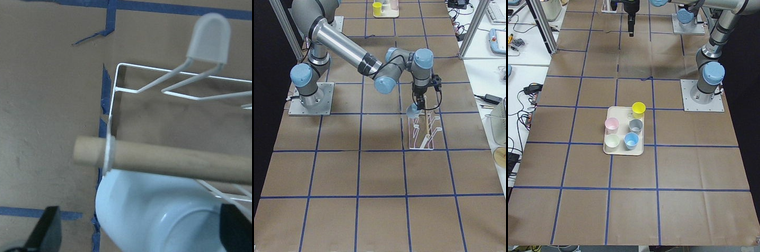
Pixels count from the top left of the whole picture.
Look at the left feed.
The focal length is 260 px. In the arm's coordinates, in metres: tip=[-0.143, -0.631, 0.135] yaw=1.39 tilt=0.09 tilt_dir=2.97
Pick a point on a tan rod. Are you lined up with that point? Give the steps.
Tan rod: at (192, 162)
Going straight down, the gripper lands at: (139, 213)
Error right in the image: about 0.021 m
Error up in the image: about 0.038 m
Image right, in the arm's axes = (cos(yaw), sin(yaw)) = (cos(1.39), sin(1.39)) = (0.180, 0.984)
Image up, in the arm's axes = (-sin(yaw), cos(yaw)) = (-0.984, 0.180)
Move = error right * image right + error up * image up = 0.021 * (0.180, 0.984) + 0.038 * (-0.984, 0.180) = (-0.034, 0.028) m
New position = tip + move = (-0.143, -0.631) + (-0.034, 0.028) = (-0.177, -0.603) m
Length of the move = sqrt((-0.034)^2 + 0.028^2) = 0.044 m
Lined up (within 0.02 m)? 0.044 >= 0.02, so no
